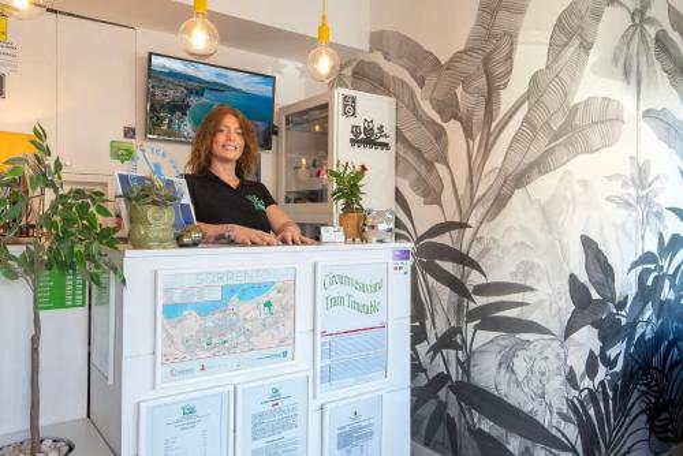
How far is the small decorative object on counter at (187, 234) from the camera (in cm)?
173.8
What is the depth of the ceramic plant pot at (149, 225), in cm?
164.6
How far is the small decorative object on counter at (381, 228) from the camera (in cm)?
223.6
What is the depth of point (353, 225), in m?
2.244
